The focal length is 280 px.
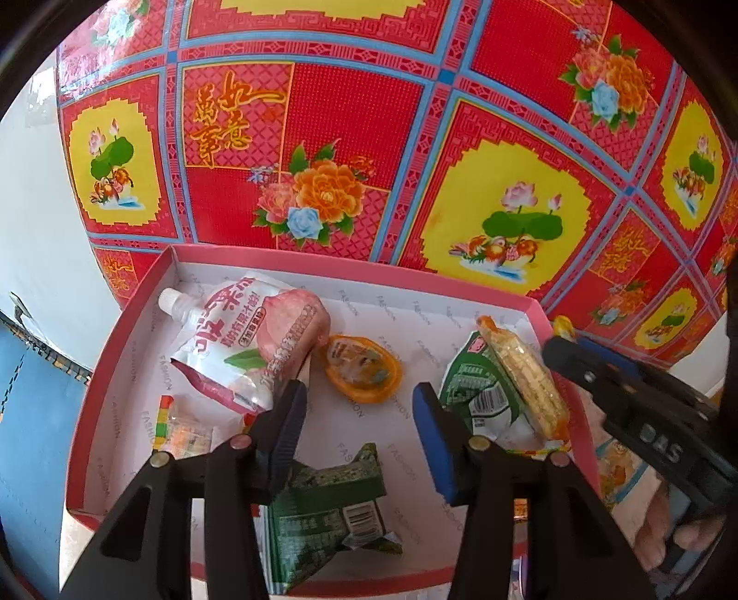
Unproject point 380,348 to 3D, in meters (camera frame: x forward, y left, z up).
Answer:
(0.156, -0.013, -0.019)

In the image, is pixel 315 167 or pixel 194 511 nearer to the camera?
pixel 194 511

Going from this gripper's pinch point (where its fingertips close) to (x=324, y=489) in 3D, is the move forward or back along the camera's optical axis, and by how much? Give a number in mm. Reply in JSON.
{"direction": "back", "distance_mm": 49}

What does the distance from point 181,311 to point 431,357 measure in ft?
0.512

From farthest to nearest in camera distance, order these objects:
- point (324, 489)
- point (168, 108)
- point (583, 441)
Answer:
point (583, 441) → point (168, 108) → point (324, 489)

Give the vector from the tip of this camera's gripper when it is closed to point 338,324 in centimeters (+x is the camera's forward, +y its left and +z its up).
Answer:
(4.8, 1.2, 2.9)

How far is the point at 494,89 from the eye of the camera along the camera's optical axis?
0.095m

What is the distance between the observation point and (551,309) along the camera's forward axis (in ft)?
0.669

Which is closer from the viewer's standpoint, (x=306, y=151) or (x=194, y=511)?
(x=194, y=511)

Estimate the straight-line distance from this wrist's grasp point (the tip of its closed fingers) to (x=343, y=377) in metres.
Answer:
0.013

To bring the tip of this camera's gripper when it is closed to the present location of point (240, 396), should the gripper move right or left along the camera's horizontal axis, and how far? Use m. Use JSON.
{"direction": "left", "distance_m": 0.050}

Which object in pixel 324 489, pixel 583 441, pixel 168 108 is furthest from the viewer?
pixel 583 441

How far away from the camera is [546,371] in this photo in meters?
0.140

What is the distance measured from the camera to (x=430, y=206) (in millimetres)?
153

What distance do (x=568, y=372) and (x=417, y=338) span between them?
10.1cm

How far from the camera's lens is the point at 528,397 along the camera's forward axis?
0.138m

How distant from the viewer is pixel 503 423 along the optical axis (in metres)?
0.129

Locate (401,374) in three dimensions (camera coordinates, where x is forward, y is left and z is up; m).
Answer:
(0.166, -0.027, -0.036)

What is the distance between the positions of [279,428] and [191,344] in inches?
2.59

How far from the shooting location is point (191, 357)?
0.370 ft

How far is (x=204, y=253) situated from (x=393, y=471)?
0.170 metres

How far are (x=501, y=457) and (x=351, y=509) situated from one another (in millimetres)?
52

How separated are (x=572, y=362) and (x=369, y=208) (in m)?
0.142

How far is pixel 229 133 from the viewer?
12.1cm

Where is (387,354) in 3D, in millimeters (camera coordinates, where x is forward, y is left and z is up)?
(155, -17, -22)

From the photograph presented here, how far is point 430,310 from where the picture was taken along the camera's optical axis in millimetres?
203
